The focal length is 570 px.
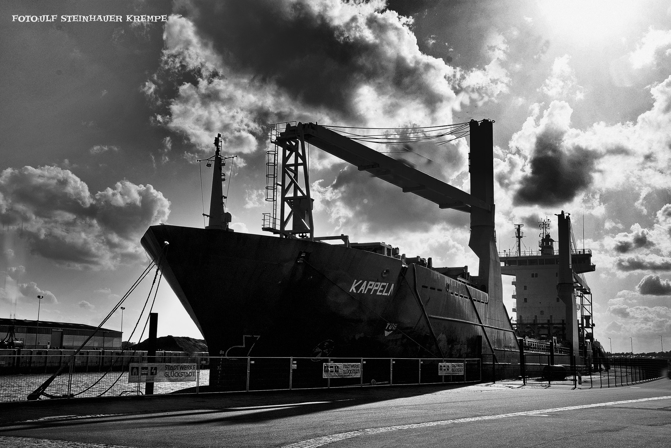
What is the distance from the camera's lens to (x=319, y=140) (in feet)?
68.2

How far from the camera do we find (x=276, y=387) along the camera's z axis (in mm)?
15750

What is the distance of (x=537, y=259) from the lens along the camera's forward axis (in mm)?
47750

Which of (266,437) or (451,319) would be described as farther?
(451,319)

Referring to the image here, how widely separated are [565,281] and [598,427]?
3581cm

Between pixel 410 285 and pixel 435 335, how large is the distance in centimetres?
288

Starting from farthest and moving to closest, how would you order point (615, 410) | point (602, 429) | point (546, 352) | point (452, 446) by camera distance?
point (546, 352) > point (615, 410) > point (602, 429) > point (452, 446)

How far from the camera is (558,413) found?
10430 millimetres

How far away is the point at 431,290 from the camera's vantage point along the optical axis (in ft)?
72.4

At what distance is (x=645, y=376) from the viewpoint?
116 feet

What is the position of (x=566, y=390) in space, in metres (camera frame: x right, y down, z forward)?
(7.51, 5.43, 18.41)

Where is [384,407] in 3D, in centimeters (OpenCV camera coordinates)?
(101, 380, 1172)

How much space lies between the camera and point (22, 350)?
22.5m

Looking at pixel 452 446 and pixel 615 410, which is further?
pixel 615 410

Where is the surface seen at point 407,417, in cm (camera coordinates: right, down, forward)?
(126, 335, 982)

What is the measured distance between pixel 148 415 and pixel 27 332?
46.2m

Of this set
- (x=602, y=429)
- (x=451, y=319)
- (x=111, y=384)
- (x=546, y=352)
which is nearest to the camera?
(x=602, y=429)

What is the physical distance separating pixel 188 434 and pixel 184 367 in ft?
22.4

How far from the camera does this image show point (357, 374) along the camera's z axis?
1733 centimetres

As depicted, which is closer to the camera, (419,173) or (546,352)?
(419,173)

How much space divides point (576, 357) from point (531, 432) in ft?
129

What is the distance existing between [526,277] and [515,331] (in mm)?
10867

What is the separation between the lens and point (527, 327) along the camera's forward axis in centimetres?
4556
